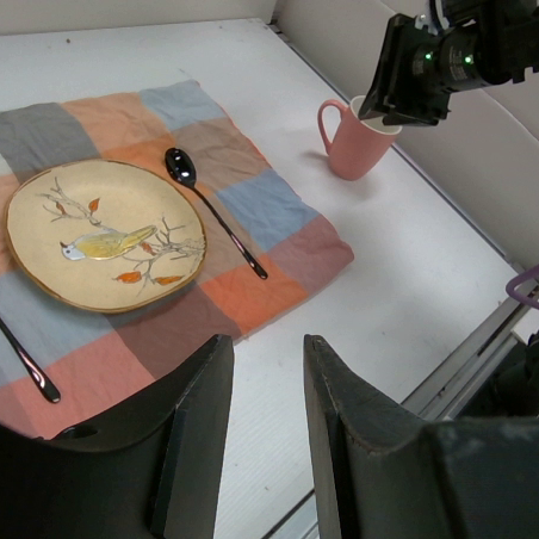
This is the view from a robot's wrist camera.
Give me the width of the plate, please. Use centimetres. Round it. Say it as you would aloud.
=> nineteen centimetres
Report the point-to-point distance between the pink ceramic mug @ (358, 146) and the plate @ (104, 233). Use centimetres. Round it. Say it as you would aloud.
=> thirty-seven centimetres
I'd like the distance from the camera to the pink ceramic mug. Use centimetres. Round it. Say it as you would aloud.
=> sixty-six centimetres
